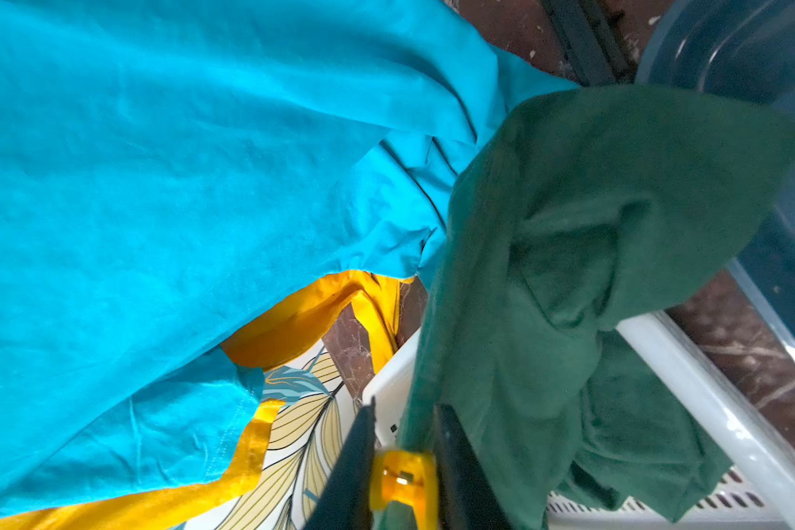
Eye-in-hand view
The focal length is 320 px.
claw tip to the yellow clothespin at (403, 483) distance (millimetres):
18
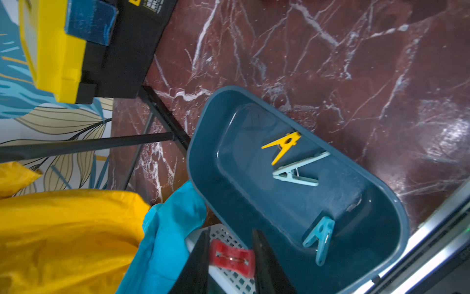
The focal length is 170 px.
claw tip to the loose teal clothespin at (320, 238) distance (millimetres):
176
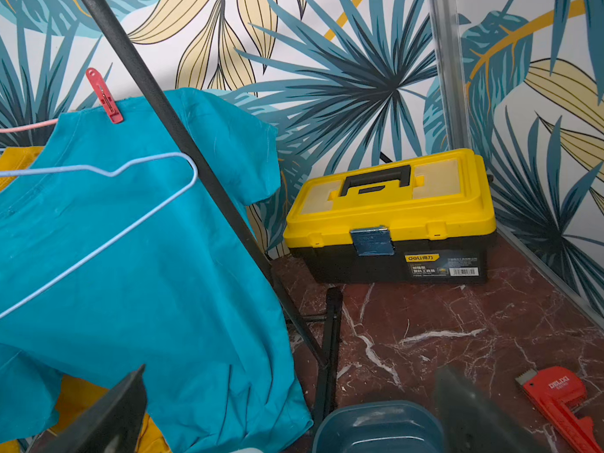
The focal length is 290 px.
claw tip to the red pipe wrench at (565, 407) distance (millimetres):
433
